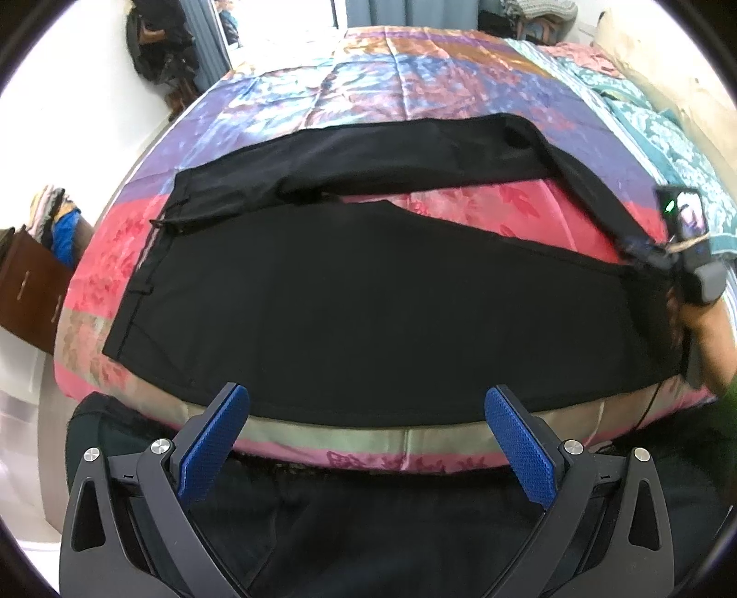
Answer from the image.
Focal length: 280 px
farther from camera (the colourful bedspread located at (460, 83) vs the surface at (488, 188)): colourful bedspread located at (460, 83)
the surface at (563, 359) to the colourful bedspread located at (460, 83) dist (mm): 685
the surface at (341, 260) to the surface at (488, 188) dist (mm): 224
